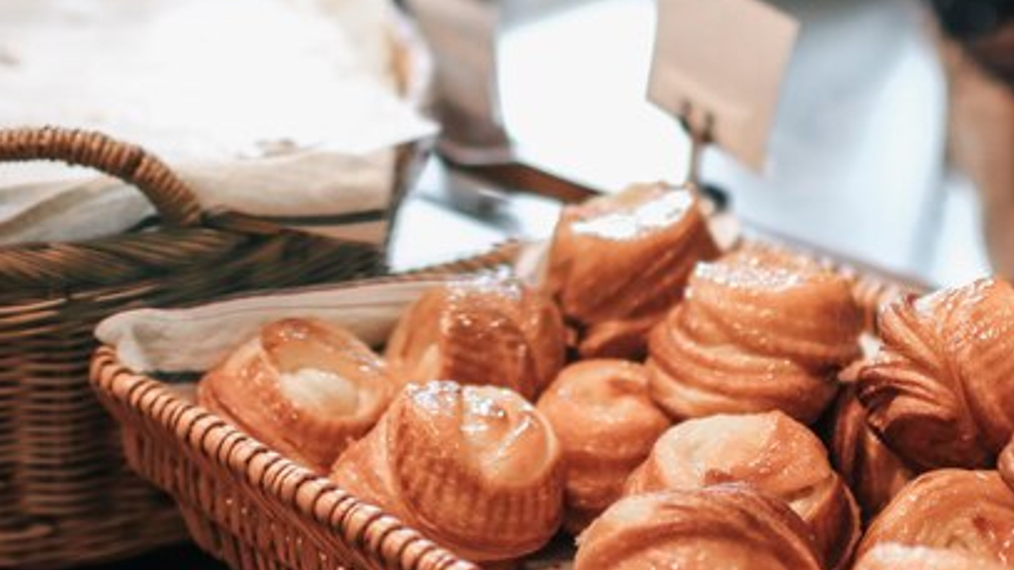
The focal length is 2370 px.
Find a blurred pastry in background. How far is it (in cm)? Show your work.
Position in the image: (626, 265)
Opposite edges: (576, 347), (683, 187)
Span in the image = sqrt((683 - 576)^2 + (347 - 187)^2) = 192 px
Real span: about 7.1 cm
Distance from the camera = focal length * real span / span in the image = 2370 * 7.1 / 192 = 87.6 cm
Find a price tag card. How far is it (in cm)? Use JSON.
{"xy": [718, 58], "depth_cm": 95.4}
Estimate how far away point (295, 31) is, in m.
1.188
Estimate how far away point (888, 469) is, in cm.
79.0
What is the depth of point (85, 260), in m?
0.879
